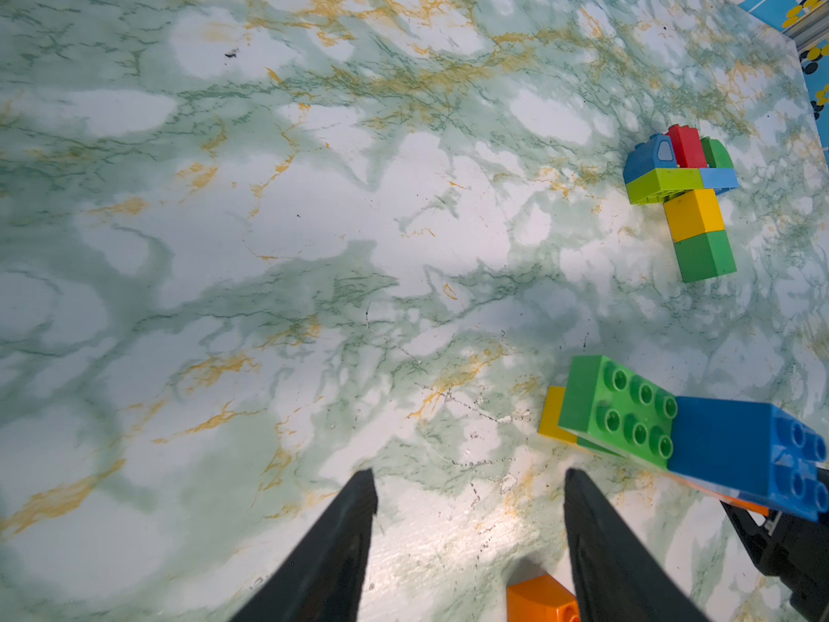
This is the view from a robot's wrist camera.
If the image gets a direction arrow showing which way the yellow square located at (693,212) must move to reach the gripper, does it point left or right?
left
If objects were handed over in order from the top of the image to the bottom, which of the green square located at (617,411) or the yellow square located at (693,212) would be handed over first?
the yellow square
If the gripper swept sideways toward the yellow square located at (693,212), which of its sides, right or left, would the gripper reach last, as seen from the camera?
right
